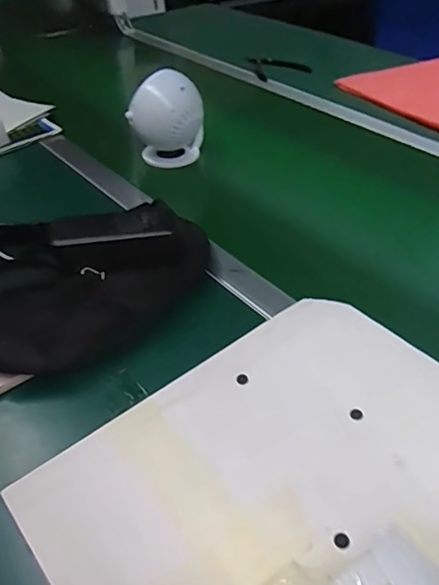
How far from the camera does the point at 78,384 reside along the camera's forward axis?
0.449 metres

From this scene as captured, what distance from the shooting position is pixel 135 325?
0.479 metres

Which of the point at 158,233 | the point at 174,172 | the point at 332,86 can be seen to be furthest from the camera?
the point at 332,86

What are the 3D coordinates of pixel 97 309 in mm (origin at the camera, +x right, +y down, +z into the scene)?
(-115, 17, 482)

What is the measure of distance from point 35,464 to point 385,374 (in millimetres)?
299

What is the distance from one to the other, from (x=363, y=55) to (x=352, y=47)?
36 mm

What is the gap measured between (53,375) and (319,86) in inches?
34.10

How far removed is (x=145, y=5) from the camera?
6.038 ft

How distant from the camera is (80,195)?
81.1cm

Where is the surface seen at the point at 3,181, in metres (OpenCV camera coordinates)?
(-0.334, -0.170, 0.807)

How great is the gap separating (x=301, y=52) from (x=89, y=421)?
1.090m

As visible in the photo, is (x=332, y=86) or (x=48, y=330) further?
(x=332, y=86)

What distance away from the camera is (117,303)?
48.7 cm

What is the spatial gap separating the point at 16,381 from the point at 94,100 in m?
1.356

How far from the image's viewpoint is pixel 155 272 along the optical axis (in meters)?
0.538

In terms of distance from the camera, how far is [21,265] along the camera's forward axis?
0.529 meters

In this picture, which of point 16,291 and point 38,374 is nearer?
point 38,374

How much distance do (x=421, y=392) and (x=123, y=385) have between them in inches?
10.17

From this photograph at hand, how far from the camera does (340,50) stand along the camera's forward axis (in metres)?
1.148

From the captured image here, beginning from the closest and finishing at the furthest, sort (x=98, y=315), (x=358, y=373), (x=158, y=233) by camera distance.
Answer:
(x=358, y=373), (x=98, y=315), (x=158, y=233)

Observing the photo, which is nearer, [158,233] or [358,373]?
[358,373]

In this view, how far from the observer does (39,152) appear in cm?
82.7

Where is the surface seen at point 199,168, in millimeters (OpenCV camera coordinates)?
(-30, -190, 798)
